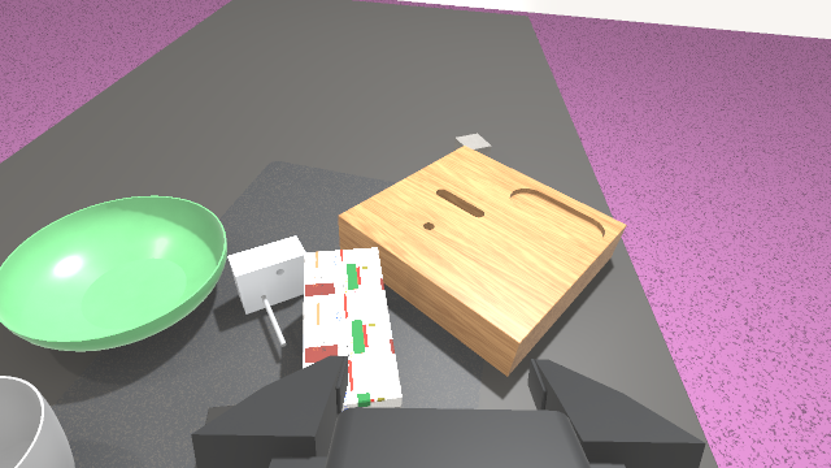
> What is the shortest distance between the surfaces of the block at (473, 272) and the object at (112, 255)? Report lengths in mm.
103
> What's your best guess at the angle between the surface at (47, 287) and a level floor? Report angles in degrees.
34
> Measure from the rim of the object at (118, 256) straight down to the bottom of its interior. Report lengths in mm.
43
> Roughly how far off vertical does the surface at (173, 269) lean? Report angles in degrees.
88
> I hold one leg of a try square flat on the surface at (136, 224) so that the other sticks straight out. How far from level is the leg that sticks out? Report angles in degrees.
45
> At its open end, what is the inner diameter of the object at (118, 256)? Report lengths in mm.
168
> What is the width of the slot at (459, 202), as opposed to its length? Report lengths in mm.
14
